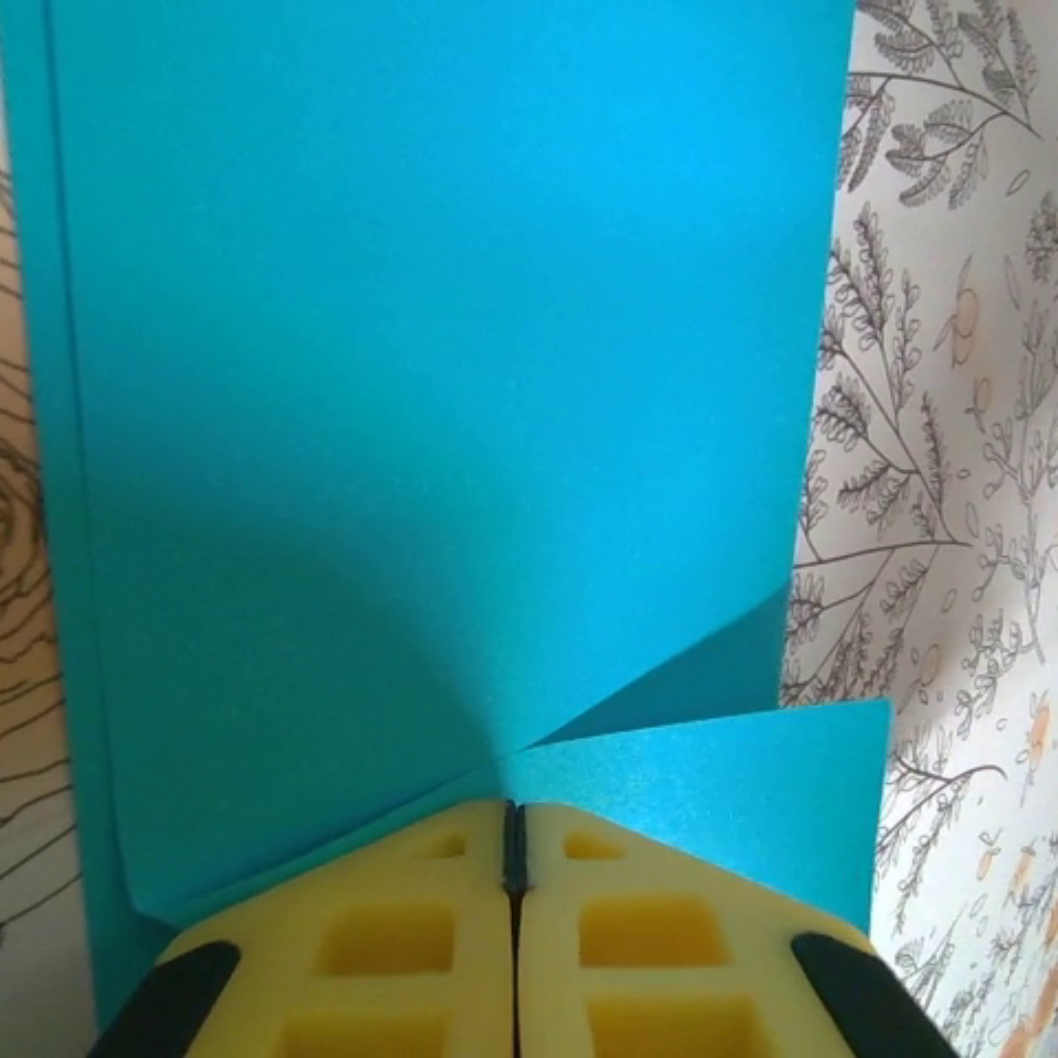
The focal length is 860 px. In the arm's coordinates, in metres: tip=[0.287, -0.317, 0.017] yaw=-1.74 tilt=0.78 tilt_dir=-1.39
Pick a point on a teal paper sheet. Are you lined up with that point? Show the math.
Teal paper sheet: at (424, 298)
Spot straight below the gripper: (496, 834)
Error right in the picture ≈ -0.009 m
Error up in the picture ≈ 0.057 m
Picture right, in the arm's axes = (cos(yaw), sin(yaw)) = (cos(-1.74), sin(-1.74)) = (-0.168, -0.986)
Picture up, in the arm's axes = (-sin(yaw), cos(yaw)) = (0.986, -0.168)
Move = error right · picture right + error up · picture up = -0.009 · (-0.168, -0.986) + 0.057 · (0.986, -0.168) = (0.058, -0.001) m
Target = tip + move = (0.287, -0.317) + (0.058, -0.001) = (0.345, -0.318) m
Distance to move = √(0.058² + (-0.001)²) = 0.058 m
Lined up (within 0.02 m)? 0.058 ≥ 0.02, so no
